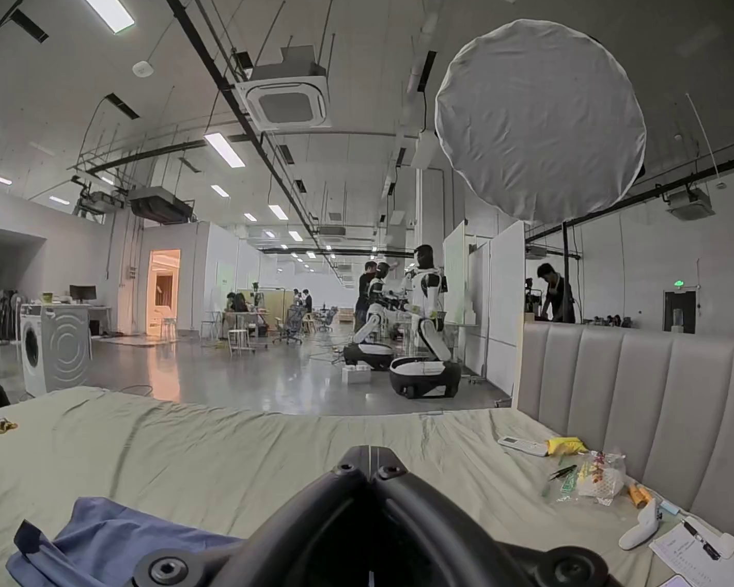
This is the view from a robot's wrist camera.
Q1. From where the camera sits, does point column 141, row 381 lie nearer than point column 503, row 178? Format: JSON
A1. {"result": false}

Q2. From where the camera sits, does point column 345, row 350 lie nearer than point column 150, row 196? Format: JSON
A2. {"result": true}

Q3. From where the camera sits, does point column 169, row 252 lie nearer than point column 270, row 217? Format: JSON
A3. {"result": true}

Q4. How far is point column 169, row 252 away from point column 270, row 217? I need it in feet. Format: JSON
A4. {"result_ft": 9.6}

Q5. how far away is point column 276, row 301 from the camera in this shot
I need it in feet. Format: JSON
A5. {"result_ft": 22.3}

